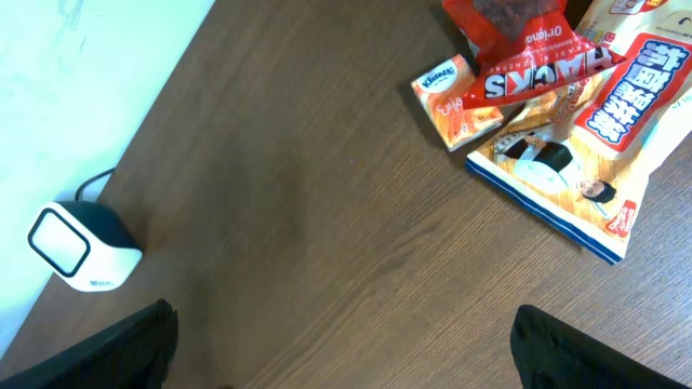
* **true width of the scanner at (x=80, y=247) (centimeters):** 14.4
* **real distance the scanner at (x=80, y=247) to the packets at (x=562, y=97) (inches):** 22.8
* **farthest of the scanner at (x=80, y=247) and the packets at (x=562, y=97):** scanner
